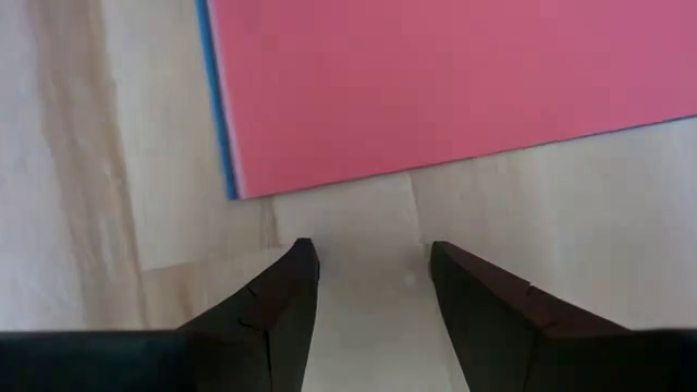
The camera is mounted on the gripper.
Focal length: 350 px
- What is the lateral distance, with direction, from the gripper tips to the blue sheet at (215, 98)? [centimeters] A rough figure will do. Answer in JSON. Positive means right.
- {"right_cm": -5}
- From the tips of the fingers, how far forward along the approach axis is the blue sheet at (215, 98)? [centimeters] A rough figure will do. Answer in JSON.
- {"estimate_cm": 2}
